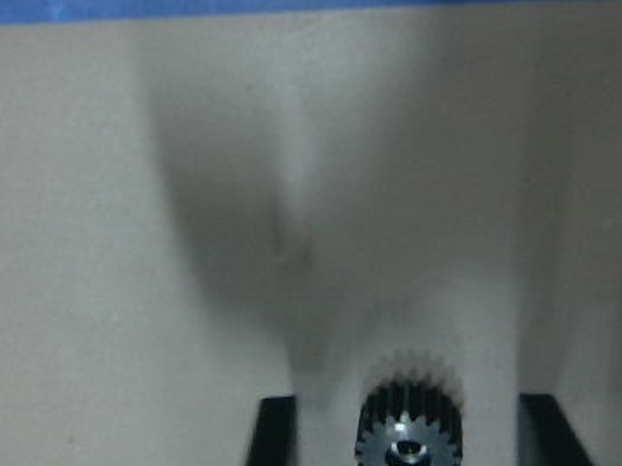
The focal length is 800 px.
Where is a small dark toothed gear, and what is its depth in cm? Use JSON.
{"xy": [411, 423], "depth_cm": 16.0}
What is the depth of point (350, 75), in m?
0.15
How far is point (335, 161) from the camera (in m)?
0.15
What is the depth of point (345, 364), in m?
0.17
